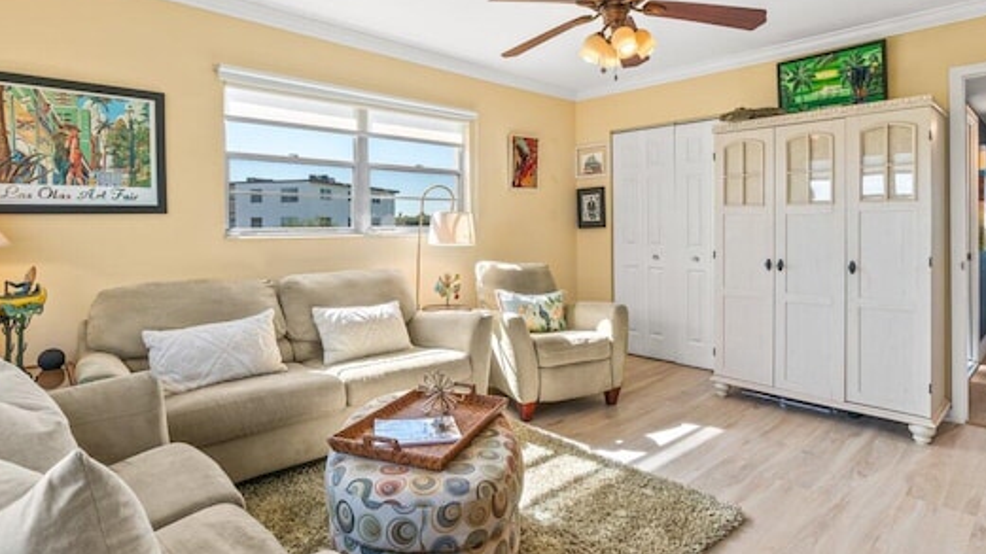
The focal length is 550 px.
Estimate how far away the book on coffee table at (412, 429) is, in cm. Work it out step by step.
Opposite edges: (372, 433), (459, 429)
Real span ≈ 30.6 cm
Span in the image = sqrt((459 - 372)^2 + (433 - 429)^2) = 87 px
Distance from the camera = focal length * real span / span in the image = 550 * 30.6 / 87 = 193.4 cm
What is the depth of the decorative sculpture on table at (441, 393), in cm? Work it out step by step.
Opposite edges: (438, 370), (438, 415)
Real span ≈ 18.0 cm
Span in the image = 415 - 370 = 45 px
Distance from the camera = focal length * real span / span in the image = 550 * 18.0 / 45 = 220.0 cm
